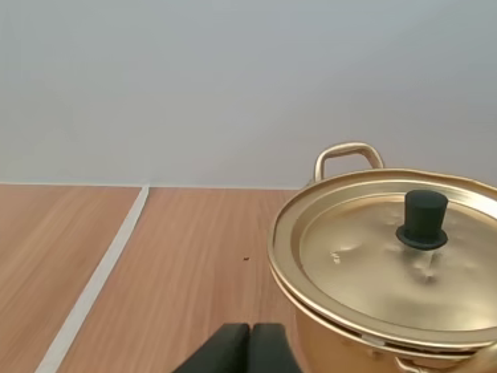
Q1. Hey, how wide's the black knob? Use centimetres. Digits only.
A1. 2.1

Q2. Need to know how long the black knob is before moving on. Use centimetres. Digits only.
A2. 3.2

